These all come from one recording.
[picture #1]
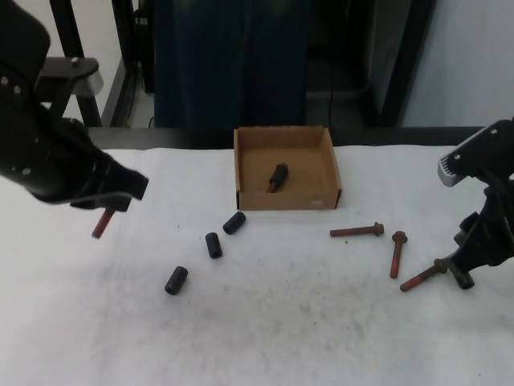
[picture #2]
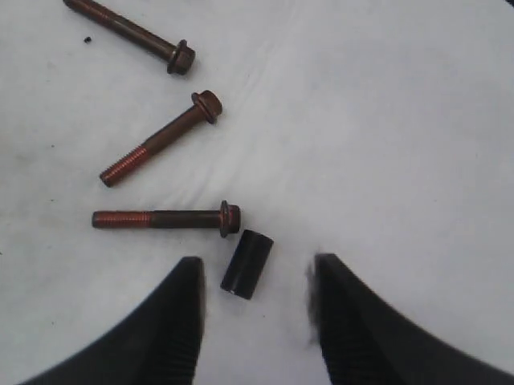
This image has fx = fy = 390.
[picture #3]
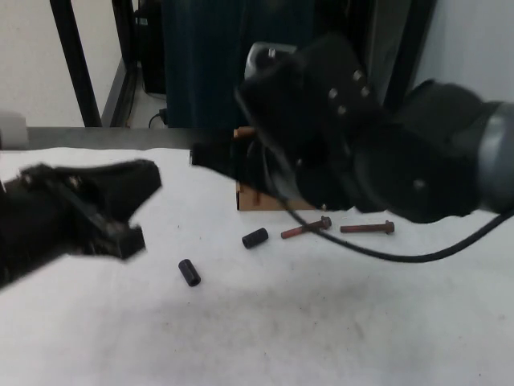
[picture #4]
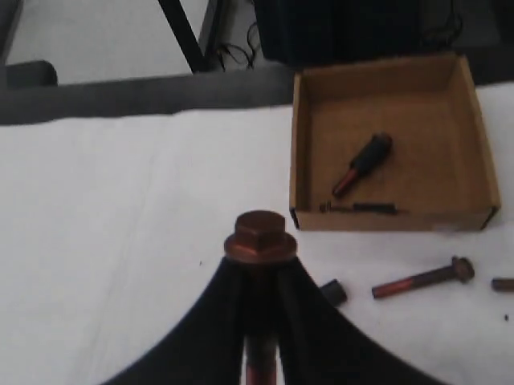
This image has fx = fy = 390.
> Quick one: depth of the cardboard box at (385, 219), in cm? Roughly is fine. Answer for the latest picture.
29cm.
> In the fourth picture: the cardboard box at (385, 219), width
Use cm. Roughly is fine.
15cm.
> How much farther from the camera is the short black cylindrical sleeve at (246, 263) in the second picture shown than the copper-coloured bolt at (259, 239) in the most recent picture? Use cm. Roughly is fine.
11cm.
